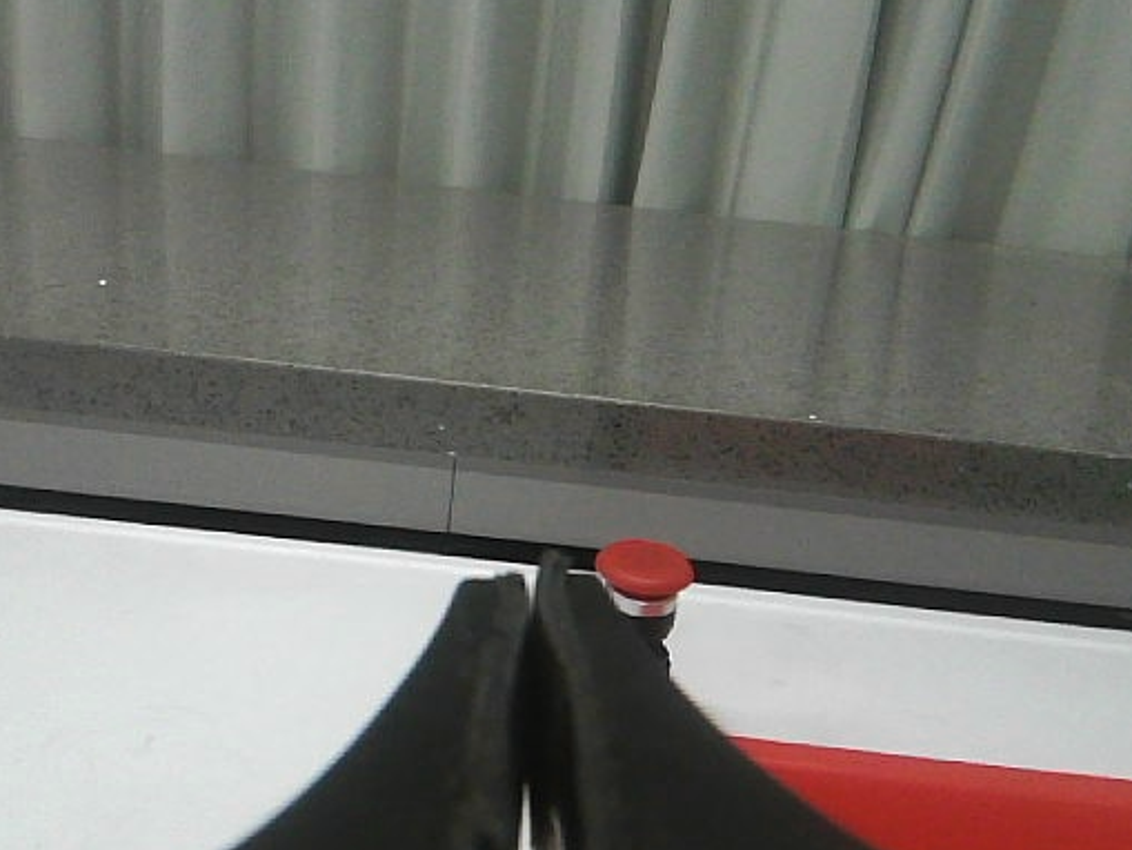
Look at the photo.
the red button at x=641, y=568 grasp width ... 0.037 meters
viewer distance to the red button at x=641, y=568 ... 0.422 meters
